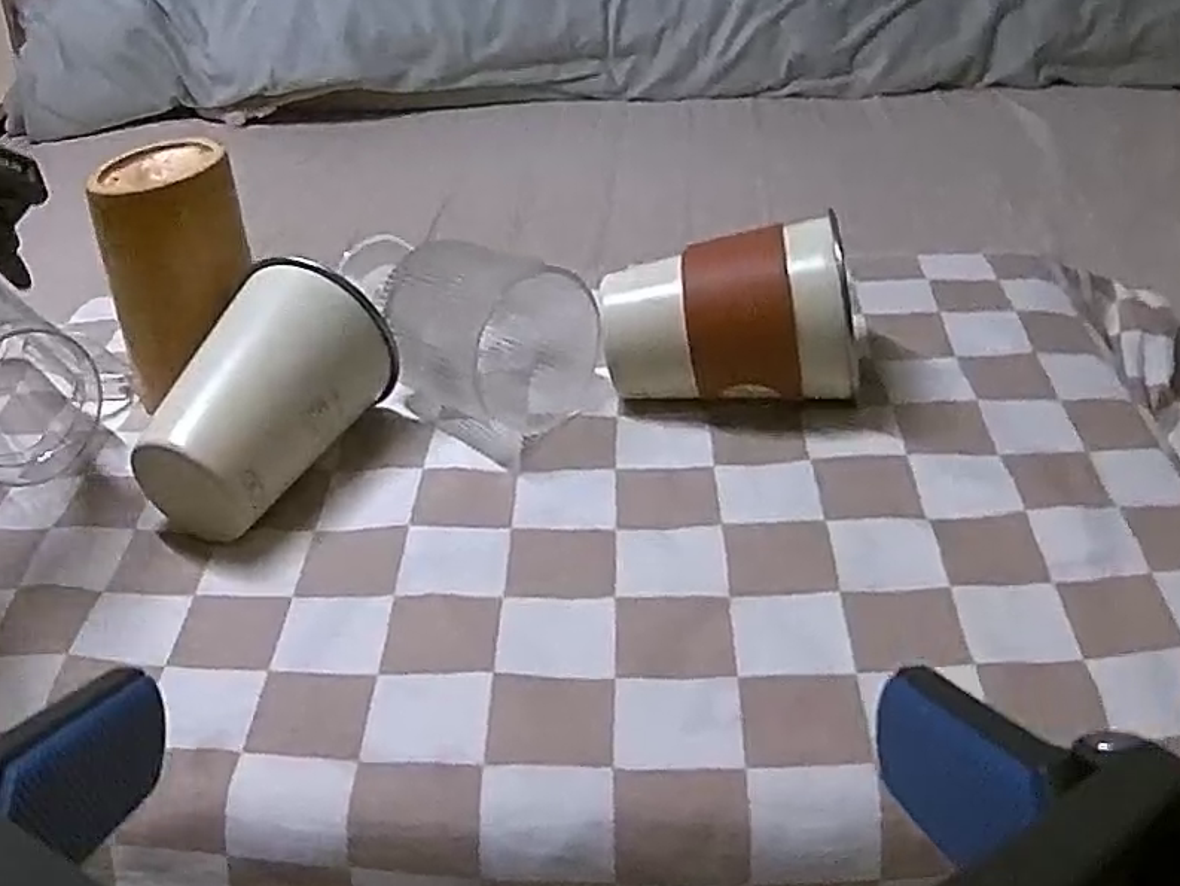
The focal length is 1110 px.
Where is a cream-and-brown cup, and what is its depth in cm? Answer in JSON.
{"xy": [731, 316], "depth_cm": 43.9}
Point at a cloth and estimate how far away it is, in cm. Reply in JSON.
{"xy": [656, 636], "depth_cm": 36.5}
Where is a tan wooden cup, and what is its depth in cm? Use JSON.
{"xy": [173, 249], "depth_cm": 46.7}
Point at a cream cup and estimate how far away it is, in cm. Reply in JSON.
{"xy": [270, 398], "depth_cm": 42.2}
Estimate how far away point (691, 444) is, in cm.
45.2
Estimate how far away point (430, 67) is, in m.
1.08
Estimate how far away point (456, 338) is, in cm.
46.1
